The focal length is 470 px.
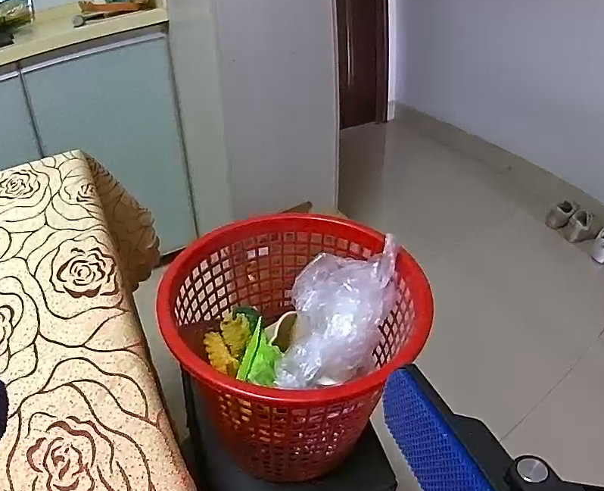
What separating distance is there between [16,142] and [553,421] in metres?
1.481

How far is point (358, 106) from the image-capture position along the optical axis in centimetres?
235.2

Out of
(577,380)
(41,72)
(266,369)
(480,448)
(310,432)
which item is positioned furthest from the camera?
(577,380)

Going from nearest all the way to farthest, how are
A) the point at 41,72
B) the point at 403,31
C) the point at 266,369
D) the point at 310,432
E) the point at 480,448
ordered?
the point at 480,448 → the point at 310,432 → the point at 266,369 → the point at 41,72 → the point at 403,31

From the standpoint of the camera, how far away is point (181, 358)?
283 millimetres

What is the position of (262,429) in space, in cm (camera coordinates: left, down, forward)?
(2.4, 13.1, 31.6)

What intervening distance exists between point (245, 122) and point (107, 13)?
49.1 centimetres

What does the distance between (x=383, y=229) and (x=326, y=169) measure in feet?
1.510

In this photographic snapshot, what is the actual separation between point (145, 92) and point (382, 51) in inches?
60.80

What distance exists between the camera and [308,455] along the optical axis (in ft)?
1.154

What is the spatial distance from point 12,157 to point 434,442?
1166 mm

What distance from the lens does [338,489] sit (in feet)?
1.297

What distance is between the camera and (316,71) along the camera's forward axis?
1.052 meters

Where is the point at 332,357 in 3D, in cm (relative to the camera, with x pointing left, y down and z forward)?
(-2.3, 7.8, 32.5)

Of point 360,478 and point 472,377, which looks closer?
point 360,478

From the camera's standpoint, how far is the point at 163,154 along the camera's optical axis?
4.005 ft

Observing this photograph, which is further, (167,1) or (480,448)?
(167,1)

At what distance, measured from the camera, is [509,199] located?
179.3cm

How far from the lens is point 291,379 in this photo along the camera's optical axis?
330mm

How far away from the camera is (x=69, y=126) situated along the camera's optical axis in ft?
3.351

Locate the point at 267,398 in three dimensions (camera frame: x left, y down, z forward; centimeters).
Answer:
(1.8, 9.0, 26.3)

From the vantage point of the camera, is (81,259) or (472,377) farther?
(472,377)

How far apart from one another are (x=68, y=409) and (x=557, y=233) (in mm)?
1774
